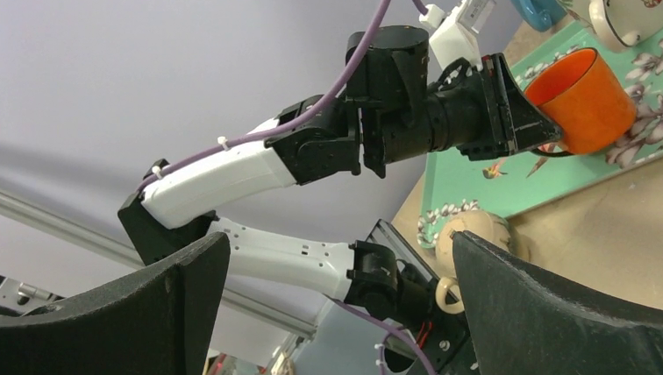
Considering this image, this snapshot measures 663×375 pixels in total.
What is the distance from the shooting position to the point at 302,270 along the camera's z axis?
475 millimetres

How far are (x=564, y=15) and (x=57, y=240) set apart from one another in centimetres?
105.5

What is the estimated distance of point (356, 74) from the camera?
0.320 meters

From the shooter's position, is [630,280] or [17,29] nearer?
[630,280]

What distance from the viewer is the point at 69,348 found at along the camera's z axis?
0.209 ft

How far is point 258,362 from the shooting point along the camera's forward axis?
1.006 m

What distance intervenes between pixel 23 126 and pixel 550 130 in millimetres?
809

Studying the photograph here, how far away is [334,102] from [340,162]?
0.056m

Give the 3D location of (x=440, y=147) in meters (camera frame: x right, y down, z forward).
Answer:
(0.106, -0.039, 0.368)

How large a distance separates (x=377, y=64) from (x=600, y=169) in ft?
0.994

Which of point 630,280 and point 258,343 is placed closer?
point 630,280

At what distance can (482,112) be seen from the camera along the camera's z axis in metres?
0.360

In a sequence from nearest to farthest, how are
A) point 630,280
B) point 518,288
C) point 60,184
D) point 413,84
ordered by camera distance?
1. point 518,288
2. point 413,84
3. point 630,280
4. point 60,184

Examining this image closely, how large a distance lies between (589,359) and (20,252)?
41.95 inches

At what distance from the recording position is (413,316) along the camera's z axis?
1.718 ft

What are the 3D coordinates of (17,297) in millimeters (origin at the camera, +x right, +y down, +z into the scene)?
(-771, 271, 945)

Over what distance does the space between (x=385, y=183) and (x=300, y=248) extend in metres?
0.369

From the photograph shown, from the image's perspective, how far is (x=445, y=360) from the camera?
0.471 metres

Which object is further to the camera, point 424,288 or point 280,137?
point 424,288

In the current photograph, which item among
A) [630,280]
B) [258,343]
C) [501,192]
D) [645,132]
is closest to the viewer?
[630,280]

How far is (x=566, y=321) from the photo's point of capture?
7.1cm

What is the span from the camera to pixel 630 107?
0.390 m

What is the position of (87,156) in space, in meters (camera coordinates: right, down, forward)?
(-0.440, -0.056, 0.700)
